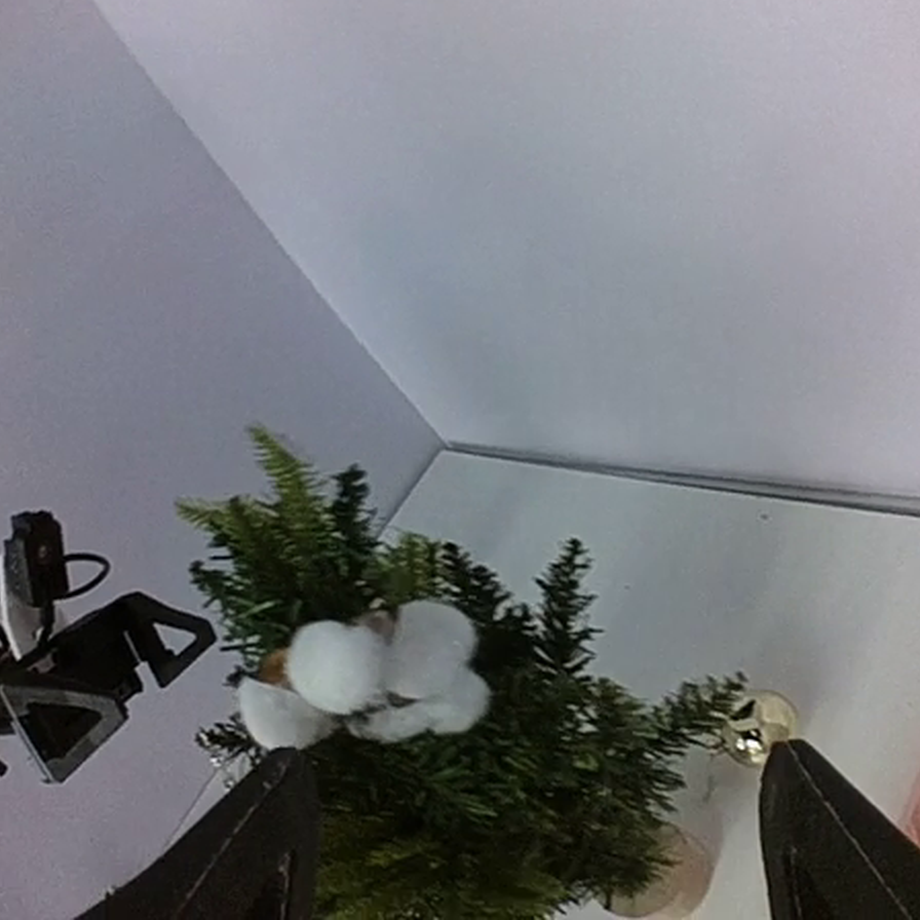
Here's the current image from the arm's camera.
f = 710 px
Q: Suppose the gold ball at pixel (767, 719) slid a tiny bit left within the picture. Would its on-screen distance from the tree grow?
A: no
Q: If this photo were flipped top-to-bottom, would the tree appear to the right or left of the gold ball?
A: left
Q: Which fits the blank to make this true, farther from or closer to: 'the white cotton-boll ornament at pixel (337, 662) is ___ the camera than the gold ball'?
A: closer to
